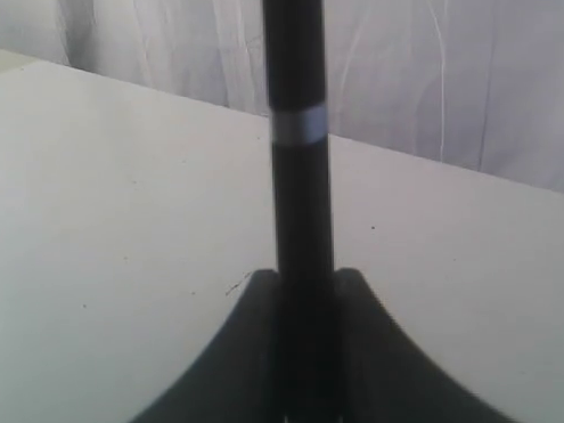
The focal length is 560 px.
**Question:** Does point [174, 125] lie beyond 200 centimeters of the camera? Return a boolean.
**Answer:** False

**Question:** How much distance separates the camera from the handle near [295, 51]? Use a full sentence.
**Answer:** The distance between the lens and the handle near [295, 51] is 8.7 centimeters.

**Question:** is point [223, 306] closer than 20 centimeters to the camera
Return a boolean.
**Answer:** False

